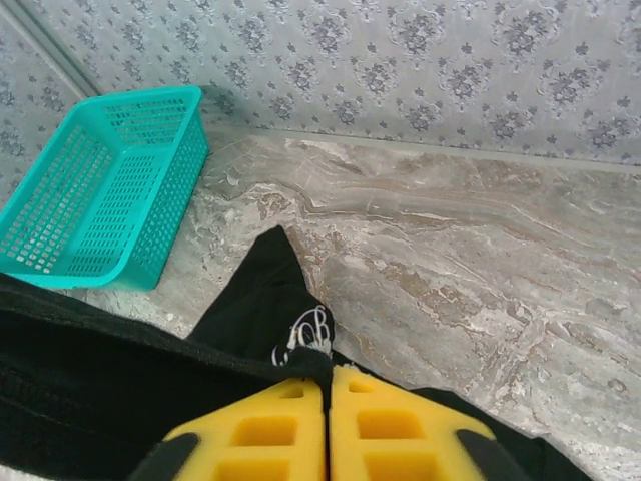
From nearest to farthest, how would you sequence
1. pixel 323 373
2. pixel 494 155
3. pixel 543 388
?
pixel 323 373, pixel 543 388, pixel 494 155

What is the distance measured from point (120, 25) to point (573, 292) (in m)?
0.744

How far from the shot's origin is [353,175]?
1.911 feet

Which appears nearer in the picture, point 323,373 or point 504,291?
point 323,373

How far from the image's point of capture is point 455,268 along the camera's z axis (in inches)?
18.44

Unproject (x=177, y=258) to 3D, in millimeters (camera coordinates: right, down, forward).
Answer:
(-215, 25, 582)

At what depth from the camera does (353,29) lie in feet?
1.578

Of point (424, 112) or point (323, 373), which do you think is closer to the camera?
point (323, 373)

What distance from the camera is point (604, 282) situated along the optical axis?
41.9cm

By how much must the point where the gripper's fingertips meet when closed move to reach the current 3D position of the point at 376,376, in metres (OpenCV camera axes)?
(0.058, 0.111, 0.329)

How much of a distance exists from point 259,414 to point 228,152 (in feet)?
2.137

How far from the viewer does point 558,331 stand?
40.5 cm

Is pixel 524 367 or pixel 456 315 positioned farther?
pixel 456 315

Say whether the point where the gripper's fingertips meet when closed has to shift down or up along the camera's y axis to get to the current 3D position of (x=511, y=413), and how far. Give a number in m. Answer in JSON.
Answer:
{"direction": "down", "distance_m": 0.133}

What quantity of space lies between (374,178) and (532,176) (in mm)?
208

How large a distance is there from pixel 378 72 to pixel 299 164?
0.181 m

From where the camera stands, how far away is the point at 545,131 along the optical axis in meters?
0.506

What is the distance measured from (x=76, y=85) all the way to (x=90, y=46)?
0.110 m

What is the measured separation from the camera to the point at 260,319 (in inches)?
17.50

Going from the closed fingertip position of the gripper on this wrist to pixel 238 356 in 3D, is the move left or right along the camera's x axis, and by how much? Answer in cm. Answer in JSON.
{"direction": "left", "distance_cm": 9.4}

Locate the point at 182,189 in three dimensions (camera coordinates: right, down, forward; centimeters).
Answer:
(-21.3, -7.8, 59.8)

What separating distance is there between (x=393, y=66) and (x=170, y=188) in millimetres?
349

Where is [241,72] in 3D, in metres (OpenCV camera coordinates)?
(-0.126, -0.265, 0.613)

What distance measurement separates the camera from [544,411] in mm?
372

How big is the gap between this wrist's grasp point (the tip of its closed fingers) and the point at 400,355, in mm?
361

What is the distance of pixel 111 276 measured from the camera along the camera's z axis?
45.3 centimetres

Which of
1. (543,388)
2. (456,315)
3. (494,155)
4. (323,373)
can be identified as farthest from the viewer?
(494,155)
